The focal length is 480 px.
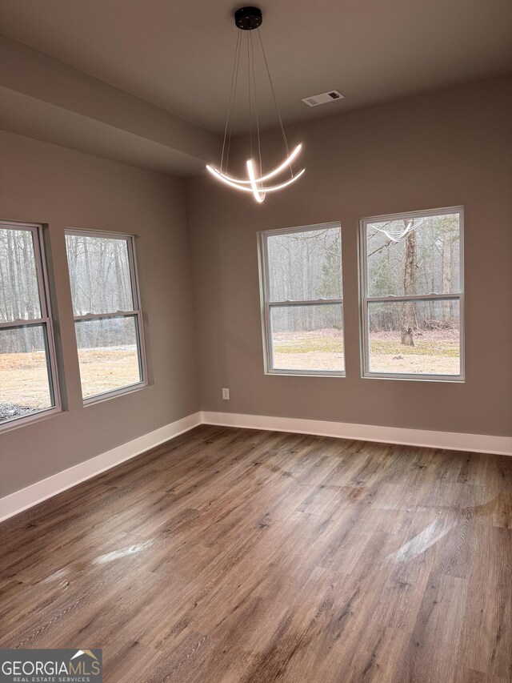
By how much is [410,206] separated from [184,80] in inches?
80.6

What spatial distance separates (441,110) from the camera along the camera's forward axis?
386cm

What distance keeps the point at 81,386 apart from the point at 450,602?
9.78ft

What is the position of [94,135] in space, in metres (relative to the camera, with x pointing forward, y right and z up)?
(3.51, -1.17, 1.50)

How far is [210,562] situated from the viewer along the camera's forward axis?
2.62 m

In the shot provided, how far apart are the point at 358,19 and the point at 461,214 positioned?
178 cm

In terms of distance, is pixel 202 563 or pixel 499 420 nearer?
pixel 202 563

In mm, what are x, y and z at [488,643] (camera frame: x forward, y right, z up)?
(1927, 929, -1206)

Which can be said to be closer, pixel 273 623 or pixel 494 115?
pixel 273 623

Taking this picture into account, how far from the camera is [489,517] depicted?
291 centimetres

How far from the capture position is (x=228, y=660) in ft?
6.29

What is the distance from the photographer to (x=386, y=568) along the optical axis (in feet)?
8.12

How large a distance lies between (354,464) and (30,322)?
2.73 meters

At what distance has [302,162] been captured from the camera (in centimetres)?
442

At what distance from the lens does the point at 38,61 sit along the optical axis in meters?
2.85

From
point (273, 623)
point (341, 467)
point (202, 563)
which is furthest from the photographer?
point (341, 467)

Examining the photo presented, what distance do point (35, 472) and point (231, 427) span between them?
2098mm

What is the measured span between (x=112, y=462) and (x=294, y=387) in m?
1.83

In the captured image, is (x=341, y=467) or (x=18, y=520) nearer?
(x=18, y=520)

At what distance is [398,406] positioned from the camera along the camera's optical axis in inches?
169

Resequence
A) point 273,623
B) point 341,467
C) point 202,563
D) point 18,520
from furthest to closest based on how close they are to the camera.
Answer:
point 341,467 → point 18,520 → point 202,563 → point 273,623

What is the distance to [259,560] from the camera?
2.62 metres

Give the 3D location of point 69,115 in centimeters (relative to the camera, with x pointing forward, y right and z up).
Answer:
(310, -120, 145)
